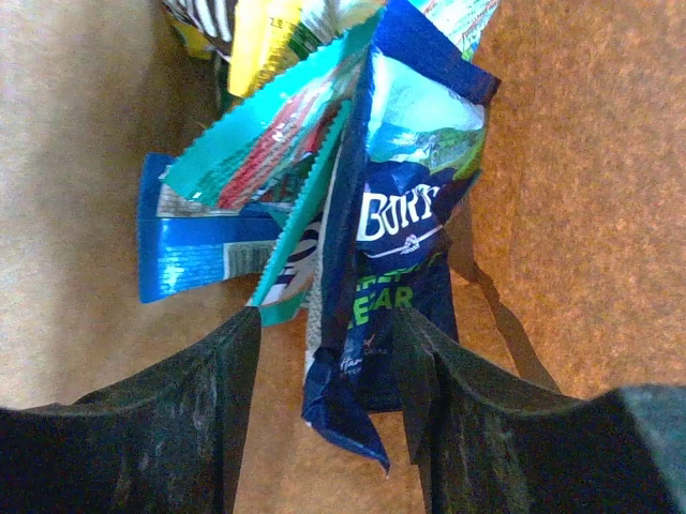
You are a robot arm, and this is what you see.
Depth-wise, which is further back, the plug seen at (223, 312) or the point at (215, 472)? Not found.
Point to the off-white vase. No off-white vase in view.
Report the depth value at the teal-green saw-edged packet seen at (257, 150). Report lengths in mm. 149
